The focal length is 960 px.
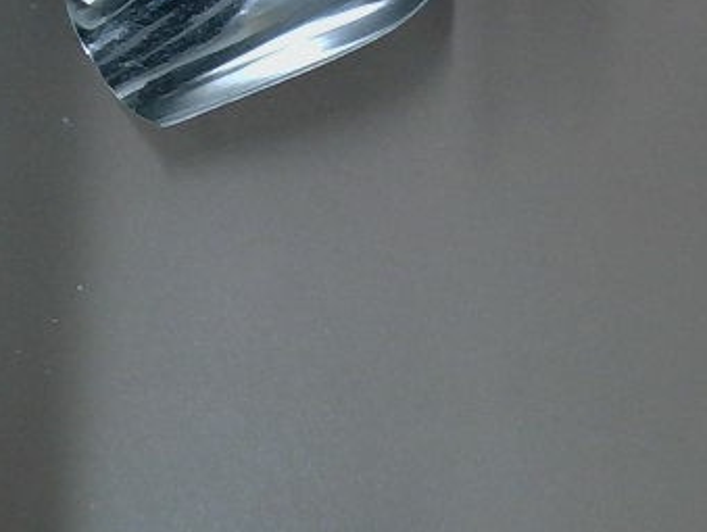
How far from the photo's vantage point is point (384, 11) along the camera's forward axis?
32.5cm

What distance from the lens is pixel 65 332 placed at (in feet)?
1.19

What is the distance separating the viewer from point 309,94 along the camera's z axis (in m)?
0.36

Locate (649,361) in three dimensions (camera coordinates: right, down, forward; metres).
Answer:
(0.112, 0.037, 0.382)

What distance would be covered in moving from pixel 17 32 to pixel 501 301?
8.20 inches

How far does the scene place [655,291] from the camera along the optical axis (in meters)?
0.38

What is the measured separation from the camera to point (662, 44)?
1.207 ft

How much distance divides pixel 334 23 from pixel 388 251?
3.48 inches

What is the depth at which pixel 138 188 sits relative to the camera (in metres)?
0.36

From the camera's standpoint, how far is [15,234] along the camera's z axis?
14.09 inches

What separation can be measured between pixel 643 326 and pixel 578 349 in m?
0.03

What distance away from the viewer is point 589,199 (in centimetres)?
37.3

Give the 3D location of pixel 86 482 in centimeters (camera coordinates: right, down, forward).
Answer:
(-10.5, 8.6, 37.1)

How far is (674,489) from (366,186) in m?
0.17

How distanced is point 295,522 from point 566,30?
0.699 feet

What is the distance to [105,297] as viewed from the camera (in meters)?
0.36

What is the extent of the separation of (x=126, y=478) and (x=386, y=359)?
113mm

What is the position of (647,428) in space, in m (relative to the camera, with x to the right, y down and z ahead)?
(0.112, 0.063, 0.385)
